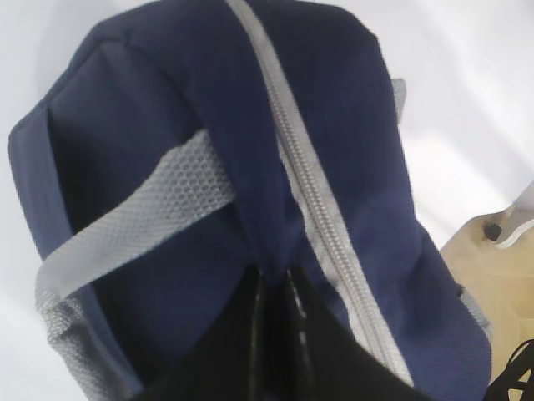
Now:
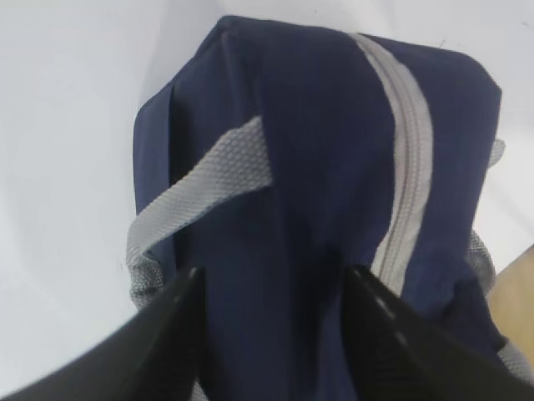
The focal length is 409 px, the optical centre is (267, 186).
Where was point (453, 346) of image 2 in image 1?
on the gripper
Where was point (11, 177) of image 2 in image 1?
out of view
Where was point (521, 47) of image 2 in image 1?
[423, 58]
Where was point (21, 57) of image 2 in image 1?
out of view
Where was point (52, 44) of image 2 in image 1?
out of view
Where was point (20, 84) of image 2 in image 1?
out of view
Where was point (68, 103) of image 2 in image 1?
out of view
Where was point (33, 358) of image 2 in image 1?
out of view
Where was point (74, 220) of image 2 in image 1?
[10, 256]
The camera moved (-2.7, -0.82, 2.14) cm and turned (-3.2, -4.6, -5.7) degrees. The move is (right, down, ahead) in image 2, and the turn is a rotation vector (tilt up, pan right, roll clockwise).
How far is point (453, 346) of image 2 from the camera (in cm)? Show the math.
Match in image 1: it moves with the camera, so can't triangulate
Depth ≈ 7.7 cm
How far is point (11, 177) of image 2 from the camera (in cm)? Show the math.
Match in image 1: out of view, so can't triangulate
Depth ≈ 29.3 cm
